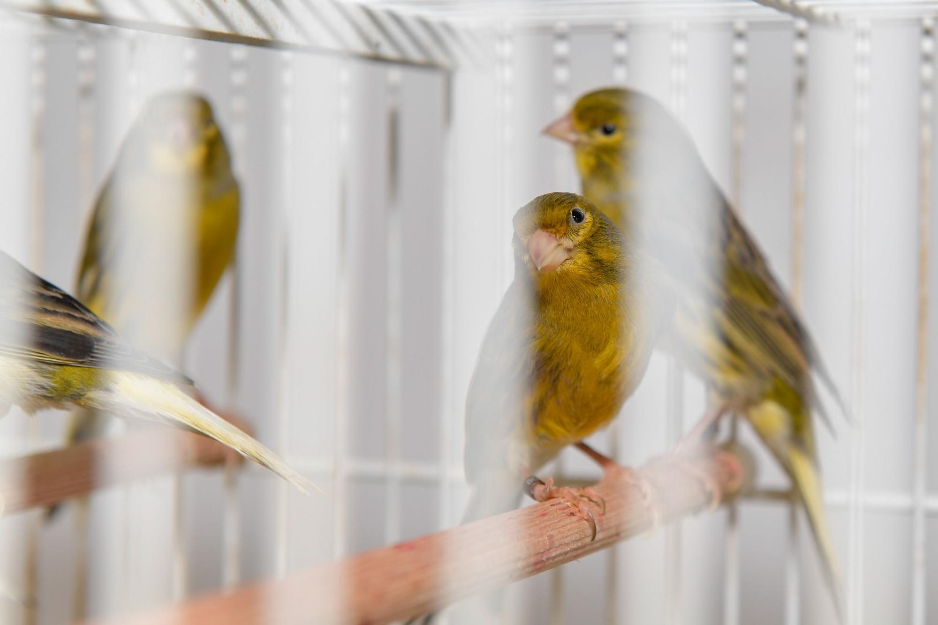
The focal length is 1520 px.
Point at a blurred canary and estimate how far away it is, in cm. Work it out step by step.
Pixel: (706, 280)
Edge pixels: (601, 93), (837, 606)
Apparent size = √((837 - 601)² + (606 - 93)²) = 565 px
Actual size ≈ 13.0 cm
Depth = focal length × actual size / apparent size = 1520 × 13.0 / 565 = 35.0 cm
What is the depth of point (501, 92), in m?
0.36
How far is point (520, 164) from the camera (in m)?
0.36
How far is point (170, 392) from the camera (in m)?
0.25
